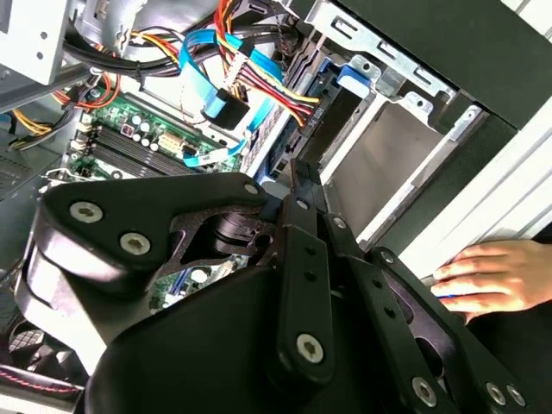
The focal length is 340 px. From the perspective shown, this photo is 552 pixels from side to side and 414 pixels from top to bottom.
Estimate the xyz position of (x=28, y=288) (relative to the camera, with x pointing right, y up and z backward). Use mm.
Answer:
(-56, -19, -76)

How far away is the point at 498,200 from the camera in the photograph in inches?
15.49

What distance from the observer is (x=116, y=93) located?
300mm

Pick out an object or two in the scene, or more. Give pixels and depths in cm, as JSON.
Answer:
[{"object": "blue bracket", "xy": [354, 76], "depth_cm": 17.2}]

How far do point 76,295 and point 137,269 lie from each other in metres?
0.013

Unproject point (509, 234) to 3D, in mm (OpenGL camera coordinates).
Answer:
(289, -36, -417)

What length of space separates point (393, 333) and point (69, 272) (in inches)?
2.83

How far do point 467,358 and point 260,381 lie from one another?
0.059m

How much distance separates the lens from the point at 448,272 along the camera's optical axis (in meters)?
0.420

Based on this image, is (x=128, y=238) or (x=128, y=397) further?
(x=128, y=238)

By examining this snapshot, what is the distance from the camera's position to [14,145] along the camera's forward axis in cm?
32.3

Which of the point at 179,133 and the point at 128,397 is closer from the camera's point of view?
the point at 128,397

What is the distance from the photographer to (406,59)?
0.159m

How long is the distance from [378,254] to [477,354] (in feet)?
0.140

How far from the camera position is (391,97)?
0.183 metres

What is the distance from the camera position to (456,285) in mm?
409

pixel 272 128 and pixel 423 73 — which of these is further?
pixel 272 128

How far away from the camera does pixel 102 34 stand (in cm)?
25.1
